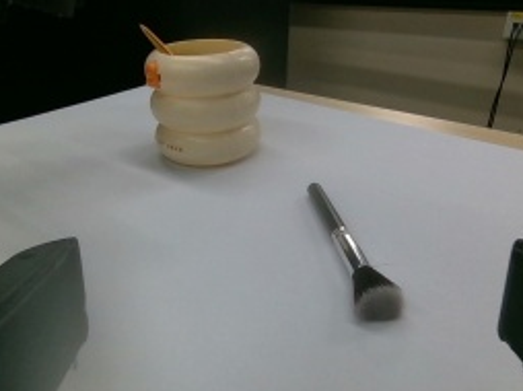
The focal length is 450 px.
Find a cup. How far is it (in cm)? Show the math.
Pixel: (204, 101)
Edge pixels: (151, 99), (258, 99)
Span in pixels = 258 - 151 = 107 px
Physical span ≈ 9.6 cm
Distance from the camera = focal length * physical span / span in pixels = 450 * 9.6 / 107 = 40.4 cm
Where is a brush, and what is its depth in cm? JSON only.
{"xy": [346, 250], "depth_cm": 27.6}
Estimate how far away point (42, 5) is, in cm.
30.5
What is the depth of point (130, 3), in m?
0.97
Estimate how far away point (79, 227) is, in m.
0.33
